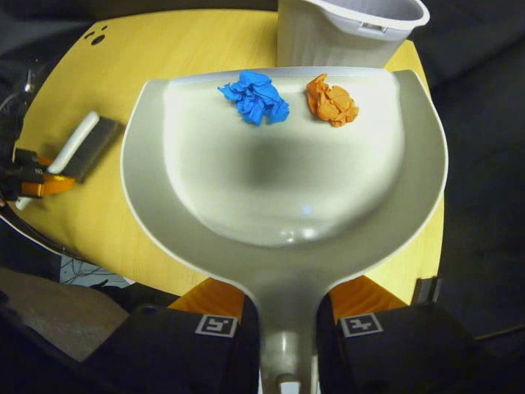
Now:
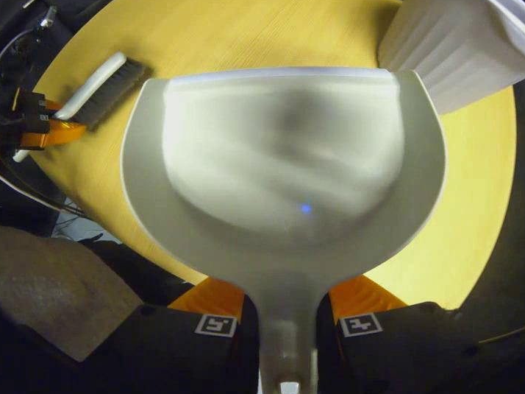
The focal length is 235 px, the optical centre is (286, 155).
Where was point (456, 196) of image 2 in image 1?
hidden
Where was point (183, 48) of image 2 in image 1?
[123, 100]
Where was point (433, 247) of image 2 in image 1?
hidden
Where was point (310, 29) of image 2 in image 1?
[221, 63]
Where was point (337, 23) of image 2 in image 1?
[243, 52]
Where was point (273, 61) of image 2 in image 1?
hidden
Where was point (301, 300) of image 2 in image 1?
on the gripper
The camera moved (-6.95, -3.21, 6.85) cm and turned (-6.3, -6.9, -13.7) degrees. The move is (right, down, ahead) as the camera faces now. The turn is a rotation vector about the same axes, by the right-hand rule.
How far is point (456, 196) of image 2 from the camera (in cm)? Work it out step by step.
Match in image 1: hidden, so can't triangulate
Depth ≈ 32.6 cm
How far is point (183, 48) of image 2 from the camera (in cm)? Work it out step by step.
Match in image 1: (123, 100)
Lens distortion: too large to triangulate
Depth ≈ 37.5 cm
